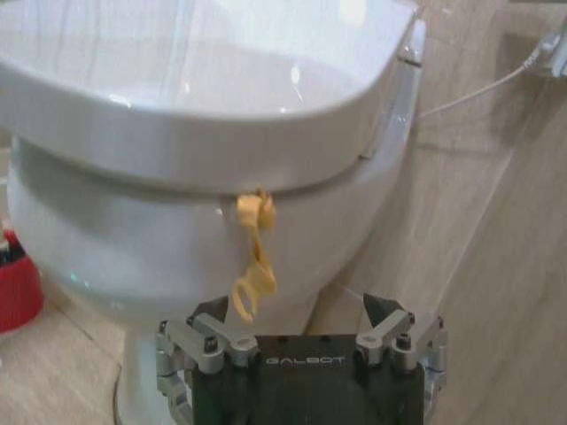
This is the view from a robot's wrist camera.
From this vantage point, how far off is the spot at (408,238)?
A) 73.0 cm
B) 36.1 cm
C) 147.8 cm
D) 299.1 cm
A)
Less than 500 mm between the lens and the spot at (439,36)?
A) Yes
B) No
B)
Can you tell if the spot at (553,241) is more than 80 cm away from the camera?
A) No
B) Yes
A)
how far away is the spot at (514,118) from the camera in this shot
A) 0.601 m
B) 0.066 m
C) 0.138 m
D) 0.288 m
A)
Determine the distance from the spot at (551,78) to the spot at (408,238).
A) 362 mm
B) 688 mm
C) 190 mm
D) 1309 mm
A)
